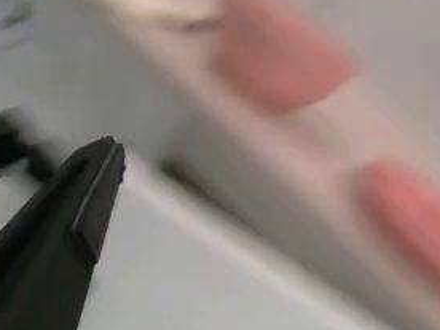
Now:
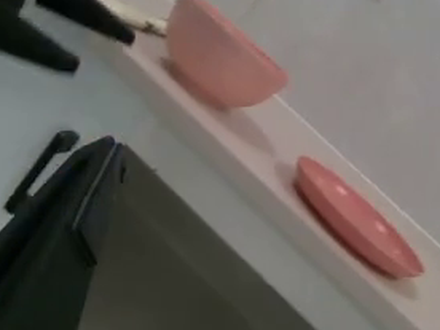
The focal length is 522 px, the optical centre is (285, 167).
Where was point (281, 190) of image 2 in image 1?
[344, 201]
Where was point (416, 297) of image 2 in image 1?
out of view
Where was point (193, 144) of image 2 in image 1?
[244, 151]
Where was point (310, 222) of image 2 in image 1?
[375, 238]
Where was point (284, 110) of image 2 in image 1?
[361, 101]
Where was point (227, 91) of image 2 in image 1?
[283, 89]
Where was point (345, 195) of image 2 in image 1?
[423, 199]
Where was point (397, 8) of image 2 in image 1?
out of view
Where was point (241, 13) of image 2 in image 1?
out of view
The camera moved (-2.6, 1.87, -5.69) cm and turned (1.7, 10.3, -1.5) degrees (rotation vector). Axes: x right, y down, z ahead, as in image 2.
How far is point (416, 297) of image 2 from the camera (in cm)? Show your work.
Match in image 1: out of view, so can't triangulate
Estimated depth ≈ 52.2 cm
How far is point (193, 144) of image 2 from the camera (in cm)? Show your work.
Match in image 1: (244, 151)
Lens distortion: small
Corrected for the turn = (244, 151) rotated by (-1.7, -10.3, 1.5) degrees = (147, 164)
Shift in x = 147 − 193 = -46 px
Pixels from centre = 147 − 285 = -138 px
Depth = (focal length × move right − pixels from centre × move ahead) ÷ shift = (522 × (-2.6) − (-138) × (-5.69)) ÷ (-46) = (-1357.2 − 785.22) ÷ (-46) = -2142.42 ÷ (-46) = 46.6 cm
